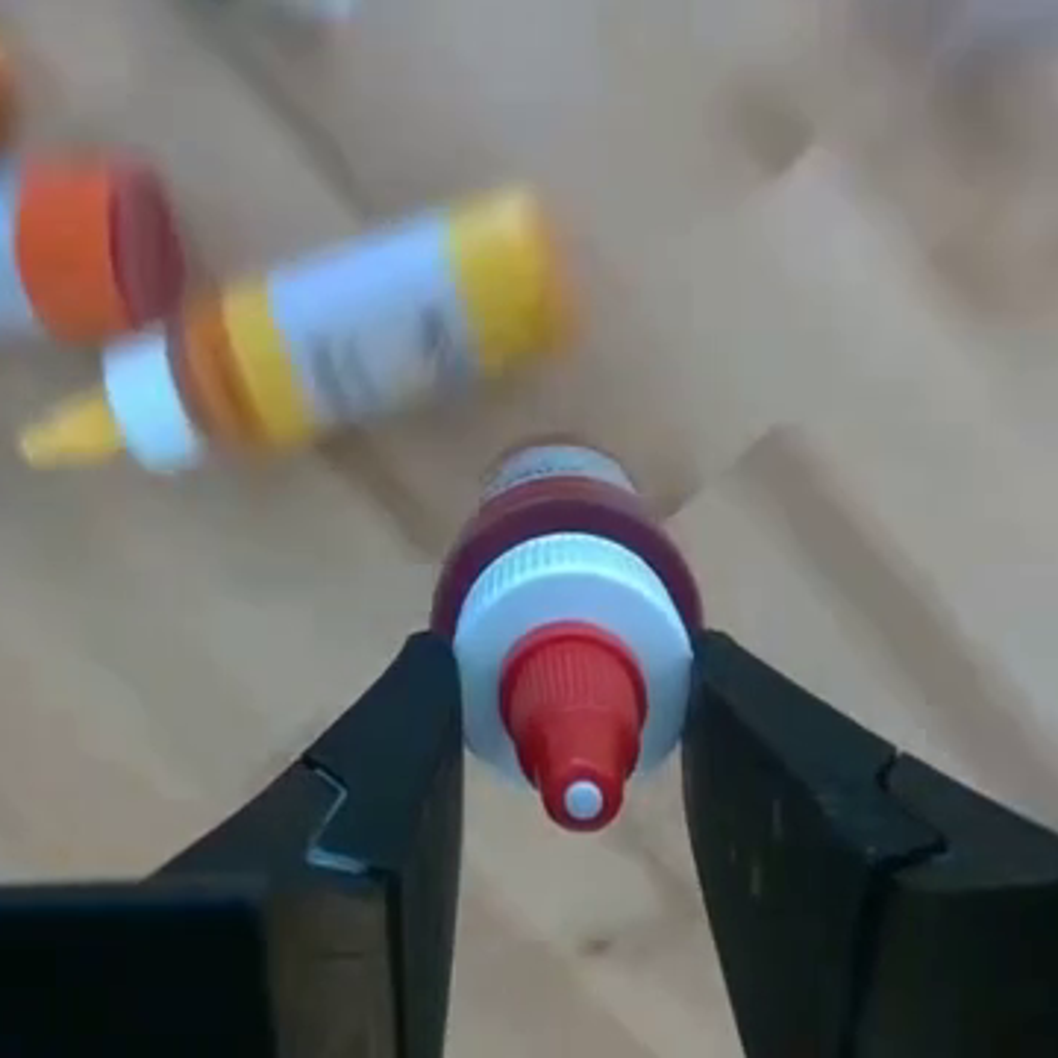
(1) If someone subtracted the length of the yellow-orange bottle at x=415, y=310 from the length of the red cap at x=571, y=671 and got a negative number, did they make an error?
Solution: no
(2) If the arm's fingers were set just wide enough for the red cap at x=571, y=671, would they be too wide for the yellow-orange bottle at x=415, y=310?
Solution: no
